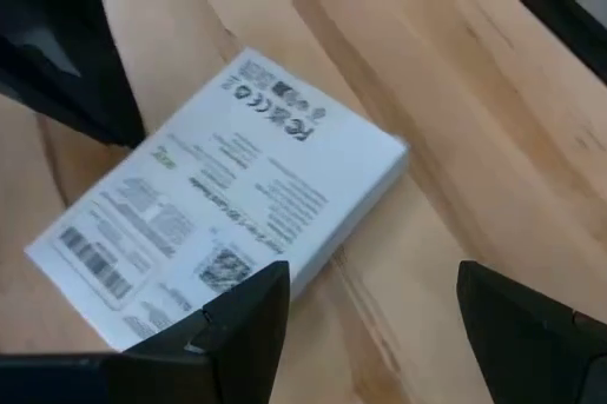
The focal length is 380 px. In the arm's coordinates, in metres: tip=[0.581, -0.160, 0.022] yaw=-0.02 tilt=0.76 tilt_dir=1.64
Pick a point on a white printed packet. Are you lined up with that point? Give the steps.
White printed packet: at (245, 189)
Spot straight below the gripper: (382, 297)
Error right in the picture ≈ -0.044 m
Error up in the picture ≈ 0.032 m
Picture right, in the arm's axes = (cos(yaw), sin(yaw)) = (cos(-0.02), sin(-0.02)) = (1.000, -0.020)
Picture up, in the arm's axes = (-sin(yaw), cos(yaw)) = (0.020, 1.000)
Move = error right * picture right + error up * picture up = -0.044 * (1.000, -0.020) + 0.032 * (0.020, 1.000) = (-0.043, 0.033) m
New position = tip + move = (0.581, -0.160) + (-0.043, 0.033) = (0.538, -0.127) m
Distance to move = sqrt((-0.043)^2 + 0.033^2) = 0.054 m
Lined up (within 0.02 m)? 0.054 >= 0.02, so no
